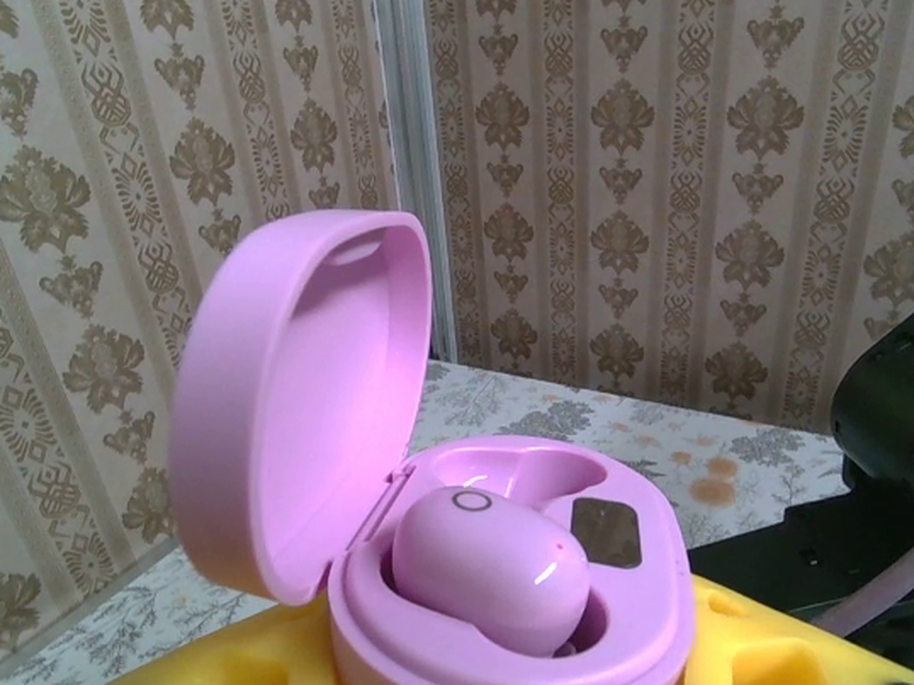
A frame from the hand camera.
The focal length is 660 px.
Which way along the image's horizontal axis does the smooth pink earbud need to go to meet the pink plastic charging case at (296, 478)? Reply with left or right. left
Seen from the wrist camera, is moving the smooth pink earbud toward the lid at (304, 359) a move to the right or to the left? left
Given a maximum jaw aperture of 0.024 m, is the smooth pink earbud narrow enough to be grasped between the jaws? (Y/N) Y
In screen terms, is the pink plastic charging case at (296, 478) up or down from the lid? down
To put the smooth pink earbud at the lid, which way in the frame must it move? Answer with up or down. up
